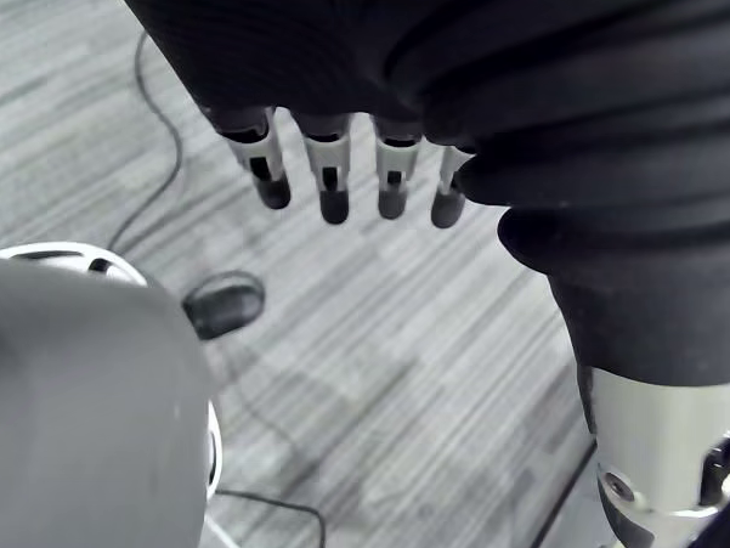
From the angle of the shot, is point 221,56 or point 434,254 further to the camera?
point 434,254

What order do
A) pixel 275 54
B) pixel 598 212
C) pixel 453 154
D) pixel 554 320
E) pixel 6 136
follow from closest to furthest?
1. pixel 598 212
2. pixel 275 54
3. pixel 453 154
4. pixel 6 136
5. pixel 554 320

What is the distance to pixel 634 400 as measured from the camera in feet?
0.251

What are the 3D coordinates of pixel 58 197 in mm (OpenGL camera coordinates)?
(-457, 114, -554)

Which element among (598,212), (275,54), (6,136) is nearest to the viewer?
(598,212)

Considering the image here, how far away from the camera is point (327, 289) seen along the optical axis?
2.079 feet

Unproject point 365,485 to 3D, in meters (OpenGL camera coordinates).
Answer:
(0.000, -0.343, -0.589)

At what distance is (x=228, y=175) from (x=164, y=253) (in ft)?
0.543

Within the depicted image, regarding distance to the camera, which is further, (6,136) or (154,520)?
(6,136)

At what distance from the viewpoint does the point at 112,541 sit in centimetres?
13.5

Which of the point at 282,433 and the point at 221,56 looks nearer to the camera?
the point at 221,56

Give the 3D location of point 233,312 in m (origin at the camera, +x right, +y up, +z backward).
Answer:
(-0.205, -0.061, -0.573)

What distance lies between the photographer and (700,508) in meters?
0.103

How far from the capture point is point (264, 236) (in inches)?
24.55

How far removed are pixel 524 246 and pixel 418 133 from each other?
0.238ft

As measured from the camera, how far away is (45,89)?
0.578 meters

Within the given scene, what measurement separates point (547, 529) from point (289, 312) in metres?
0.583

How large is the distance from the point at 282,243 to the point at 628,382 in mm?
594

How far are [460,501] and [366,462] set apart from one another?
0.184m

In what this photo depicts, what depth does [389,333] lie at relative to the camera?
0.647m

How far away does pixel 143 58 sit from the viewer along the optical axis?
2.065ft

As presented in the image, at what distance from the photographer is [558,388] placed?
0.713m

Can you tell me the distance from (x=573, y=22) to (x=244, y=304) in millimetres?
589
